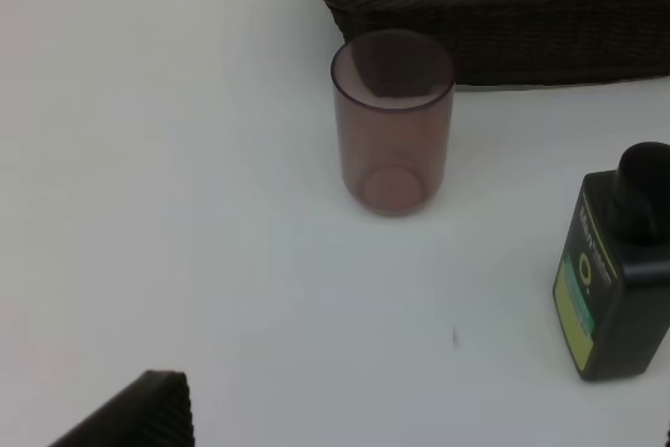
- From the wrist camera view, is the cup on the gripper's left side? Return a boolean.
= true
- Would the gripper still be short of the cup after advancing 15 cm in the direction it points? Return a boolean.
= true
